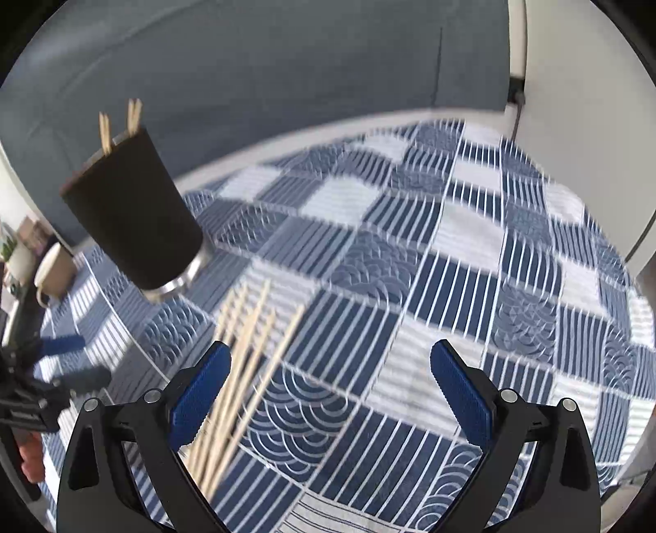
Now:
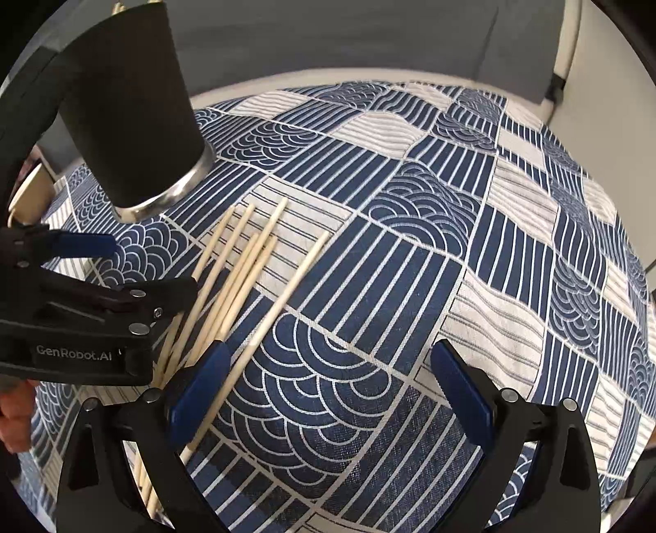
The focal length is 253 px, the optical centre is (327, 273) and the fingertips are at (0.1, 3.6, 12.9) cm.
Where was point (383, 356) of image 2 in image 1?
[342, 386]
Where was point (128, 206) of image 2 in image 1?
[151, 288]
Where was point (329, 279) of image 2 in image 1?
[304, 338]
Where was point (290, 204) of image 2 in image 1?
[273, 282]
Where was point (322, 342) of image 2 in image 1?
[301, 381]
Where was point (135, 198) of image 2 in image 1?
[155, 282]
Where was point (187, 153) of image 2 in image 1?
[191, 246]
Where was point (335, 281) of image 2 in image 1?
[308, 339]
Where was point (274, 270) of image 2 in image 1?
[267, 336]
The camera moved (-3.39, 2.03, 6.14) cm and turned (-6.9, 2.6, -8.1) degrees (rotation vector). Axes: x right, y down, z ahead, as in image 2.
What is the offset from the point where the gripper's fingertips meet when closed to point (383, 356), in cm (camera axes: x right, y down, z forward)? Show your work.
Match in image 1: (342, 386)
Lens distortion: small
With the camera's turn undone = (342, 386) rotated by (6.9, -2.6, 8.1) degrees = (317, 351)
Parallax in x = 317 - 383 = -66 px
Pixels from centre = 317 - 327 = -10 px
Depth = (focal length * move right - pixels from centre * move ahead) / parallax = (253 * (-3.39) - (-10) * 6.14) / (-66) = (-857.67 - (-61.4)) / (-66) = -796.27 / (-66) = 12.1 cm
Right of the camera ≈ 2.8 cm
Down from the camera ≈ 4.2 cm
Offset = (right, down, depth) - fingertips = (2.8, 4.2, 12.1) - (0.1, 3.6, 12.9) = (2.7, 0.6, -0.8) cm
Is that point where the fingertips would close? maybe
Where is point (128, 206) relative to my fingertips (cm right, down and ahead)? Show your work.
Match in image 1: (151, 288)
Lens distortion: too large to triangulate
Depth ≈ 15.8 cm
Right of the camera ≈ -16.7 cm
Down from the camera ≈ -5.6 cm
Offset = (right, down, depth) - fingertips = (-16.7, -5.6, 15.8) - (0.1, 3.6, 12.9) = (-16.8, -9.2, 2.9) cm
Is that point where the fingertips would close? no
